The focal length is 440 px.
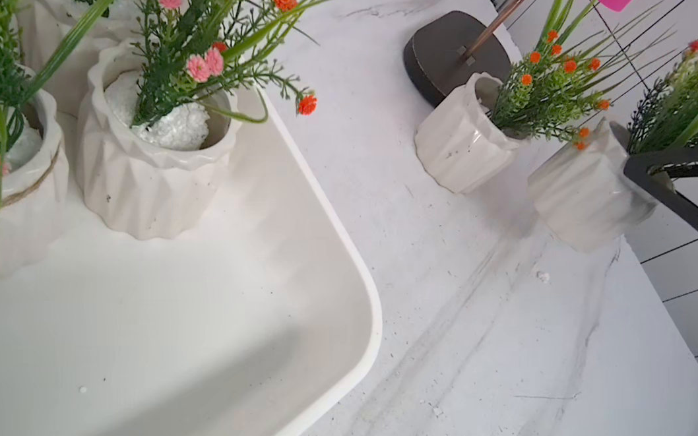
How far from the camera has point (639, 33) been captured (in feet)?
2.409

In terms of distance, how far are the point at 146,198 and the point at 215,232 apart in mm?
76

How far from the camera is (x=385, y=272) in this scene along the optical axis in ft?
1.294

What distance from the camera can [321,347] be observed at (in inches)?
11.33

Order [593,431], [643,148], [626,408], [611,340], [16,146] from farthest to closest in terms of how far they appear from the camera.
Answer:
[611,340], [626,408], [593,431], [643,148], [16,146]

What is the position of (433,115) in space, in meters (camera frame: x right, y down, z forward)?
(0.085, -0.097, 0.491)

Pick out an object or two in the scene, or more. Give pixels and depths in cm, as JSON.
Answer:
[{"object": "potted gypsophila", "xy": [586, 195], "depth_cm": 42.0}, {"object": "orange-flowered pot", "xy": [465, 144], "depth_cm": 45.6}, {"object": "white tray", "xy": [145, 353], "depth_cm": 24.7}]

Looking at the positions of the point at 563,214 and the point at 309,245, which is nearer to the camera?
the point at 309,245

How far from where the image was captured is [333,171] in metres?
0.415

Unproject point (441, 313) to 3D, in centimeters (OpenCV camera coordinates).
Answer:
(8.1, 8.2, 41.1)

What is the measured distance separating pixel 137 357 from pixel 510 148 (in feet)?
1.216

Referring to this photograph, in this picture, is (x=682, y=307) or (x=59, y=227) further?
(x=682, y=307)

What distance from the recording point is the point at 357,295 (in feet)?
0.907

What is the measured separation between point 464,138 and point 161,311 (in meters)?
0.320

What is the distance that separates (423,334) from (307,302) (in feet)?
0.420

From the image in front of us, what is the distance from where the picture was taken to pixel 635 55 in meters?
0.738

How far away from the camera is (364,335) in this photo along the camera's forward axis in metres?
0.263

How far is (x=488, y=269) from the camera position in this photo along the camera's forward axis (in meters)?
0.481
